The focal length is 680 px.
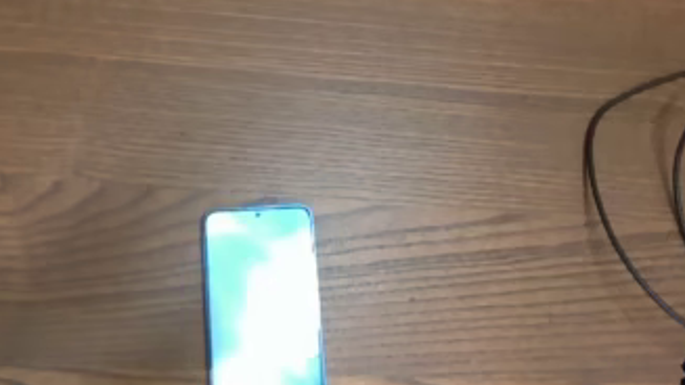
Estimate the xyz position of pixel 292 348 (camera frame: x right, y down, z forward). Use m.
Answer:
(-0.035, 0.104, 0.468)

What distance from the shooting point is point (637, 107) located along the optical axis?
0.56 meters

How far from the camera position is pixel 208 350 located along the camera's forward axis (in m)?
0.46

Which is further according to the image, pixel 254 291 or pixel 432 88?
pixel 432 88

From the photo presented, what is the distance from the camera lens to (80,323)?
1.472 ft

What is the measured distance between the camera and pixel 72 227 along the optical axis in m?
0.46

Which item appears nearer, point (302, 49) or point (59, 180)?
point (59, 180)

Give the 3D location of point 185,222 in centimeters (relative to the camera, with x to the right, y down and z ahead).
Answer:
(-11.0, 2.1, 47.2)

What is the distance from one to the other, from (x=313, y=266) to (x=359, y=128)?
0.357ft

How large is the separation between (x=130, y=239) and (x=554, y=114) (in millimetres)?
336

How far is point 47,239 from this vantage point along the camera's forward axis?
17.79 inches

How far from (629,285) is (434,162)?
0.18m

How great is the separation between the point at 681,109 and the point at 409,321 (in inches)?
11.54

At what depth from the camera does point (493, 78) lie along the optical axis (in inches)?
21.18

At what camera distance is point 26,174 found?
0.46 meters

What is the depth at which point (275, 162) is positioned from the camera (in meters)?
0.49

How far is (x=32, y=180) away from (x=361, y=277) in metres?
0.24

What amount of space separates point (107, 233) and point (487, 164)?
0.28 m

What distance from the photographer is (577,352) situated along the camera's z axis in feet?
1.70

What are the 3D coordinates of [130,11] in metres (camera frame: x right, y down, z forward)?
(-0.156, -0.134, 0.486)

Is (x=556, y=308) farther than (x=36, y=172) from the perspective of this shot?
Yes
